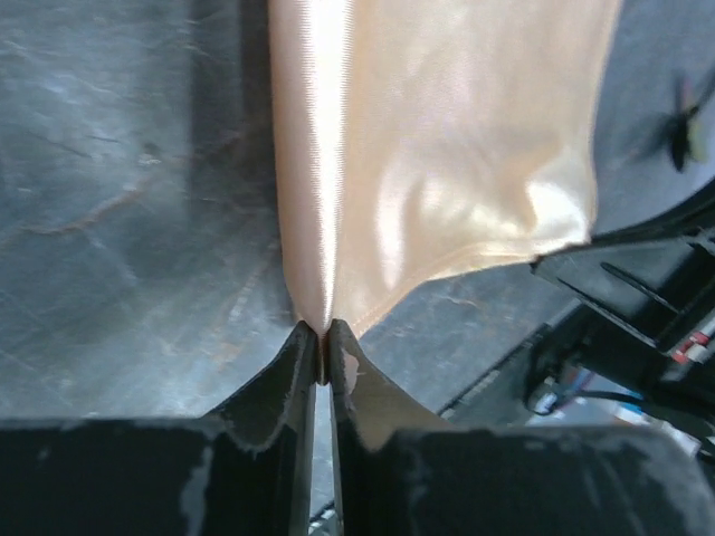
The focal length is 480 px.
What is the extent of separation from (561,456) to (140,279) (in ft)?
0.439

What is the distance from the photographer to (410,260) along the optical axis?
0.749ft

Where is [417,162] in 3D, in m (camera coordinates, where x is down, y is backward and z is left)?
(-0.046, -0.213, -0.026)

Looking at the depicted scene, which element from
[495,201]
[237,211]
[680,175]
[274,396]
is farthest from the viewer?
[680,175]

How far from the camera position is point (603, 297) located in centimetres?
29.1

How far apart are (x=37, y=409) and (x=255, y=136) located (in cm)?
10.3

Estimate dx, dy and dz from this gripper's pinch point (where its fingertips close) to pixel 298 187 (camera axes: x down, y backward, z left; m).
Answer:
(-0.045, -0.005, 0.007)

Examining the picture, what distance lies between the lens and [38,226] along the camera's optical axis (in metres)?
0.116

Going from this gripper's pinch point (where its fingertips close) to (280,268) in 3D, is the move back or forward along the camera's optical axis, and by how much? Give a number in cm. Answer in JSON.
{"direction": "forward", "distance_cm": 3.1}

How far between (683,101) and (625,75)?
158 millimetres

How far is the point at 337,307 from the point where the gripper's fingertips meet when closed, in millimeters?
55

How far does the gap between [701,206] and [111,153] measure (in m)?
0.305

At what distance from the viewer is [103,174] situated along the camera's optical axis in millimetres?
123

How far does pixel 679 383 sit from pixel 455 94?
1.027 ft

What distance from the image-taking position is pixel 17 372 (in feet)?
0.409

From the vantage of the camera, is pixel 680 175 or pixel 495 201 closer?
pixel 495 201

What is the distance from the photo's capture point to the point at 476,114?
0.757ft

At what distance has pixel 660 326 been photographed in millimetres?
283

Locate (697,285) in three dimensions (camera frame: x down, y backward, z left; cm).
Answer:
(1.0, -27.5, -18.6)

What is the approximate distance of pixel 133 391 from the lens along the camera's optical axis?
15.3cm

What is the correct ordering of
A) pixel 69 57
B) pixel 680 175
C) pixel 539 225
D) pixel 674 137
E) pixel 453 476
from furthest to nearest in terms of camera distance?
pixel 680 175 → pixel 674 137 → pixel 539 225 → pixel 69 57 → pixel 453 476

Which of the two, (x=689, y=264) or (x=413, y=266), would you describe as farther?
(x=689, y=264)

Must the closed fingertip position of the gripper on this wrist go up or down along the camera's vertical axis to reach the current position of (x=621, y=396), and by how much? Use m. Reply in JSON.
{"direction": "down", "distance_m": 0.105}

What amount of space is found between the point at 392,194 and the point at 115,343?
122mm

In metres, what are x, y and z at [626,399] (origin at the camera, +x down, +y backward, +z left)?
(0.123, -0.466, -0.251)

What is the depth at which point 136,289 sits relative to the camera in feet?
0.463

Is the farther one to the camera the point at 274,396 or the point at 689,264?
the point at 689,264
